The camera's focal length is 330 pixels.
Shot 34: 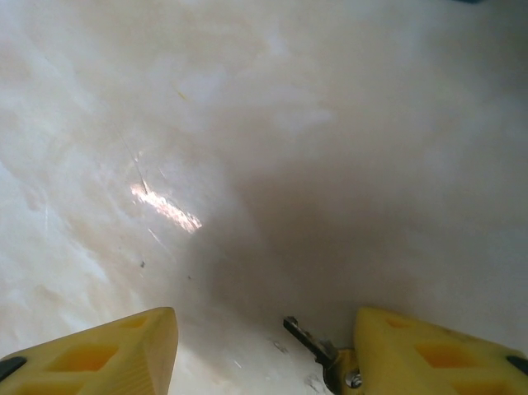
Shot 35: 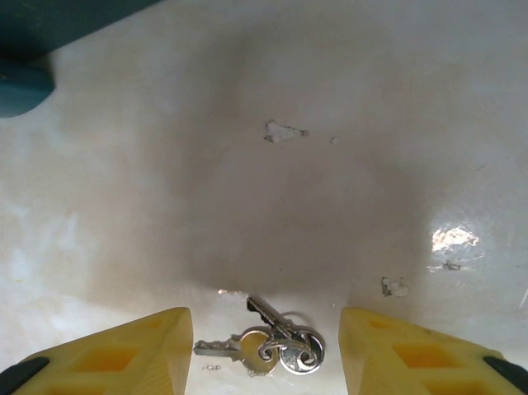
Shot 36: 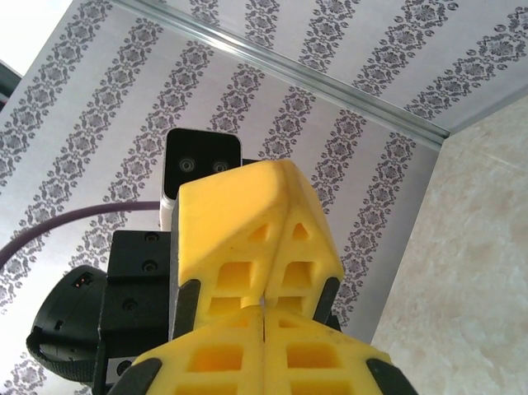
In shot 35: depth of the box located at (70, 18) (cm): 8.1
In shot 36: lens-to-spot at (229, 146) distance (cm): 18.4
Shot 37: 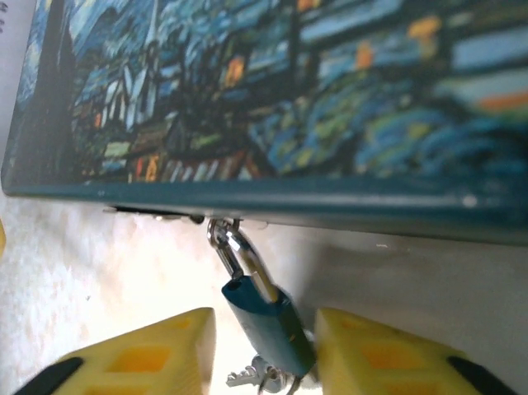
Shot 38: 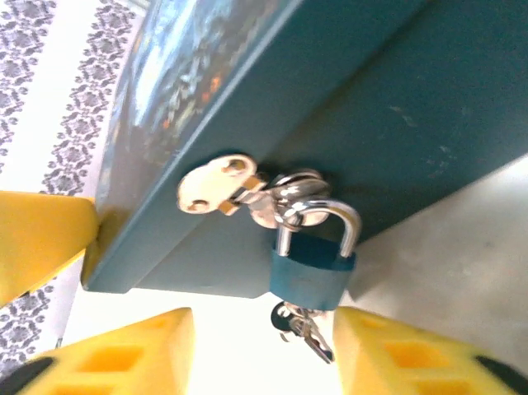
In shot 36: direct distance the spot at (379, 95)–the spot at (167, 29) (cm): 53.0
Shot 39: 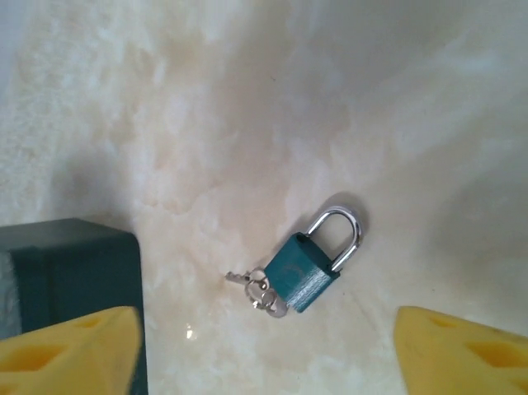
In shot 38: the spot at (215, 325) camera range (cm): 17.9
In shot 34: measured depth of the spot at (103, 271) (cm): 10.8
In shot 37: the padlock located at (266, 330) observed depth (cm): 8.5
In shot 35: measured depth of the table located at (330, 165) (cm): 8.6
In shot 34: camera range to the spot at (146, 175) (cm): 9.9
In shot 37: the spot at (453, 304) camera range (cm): 8.2
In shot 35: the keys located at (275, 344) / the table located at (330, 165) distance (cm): 6.1
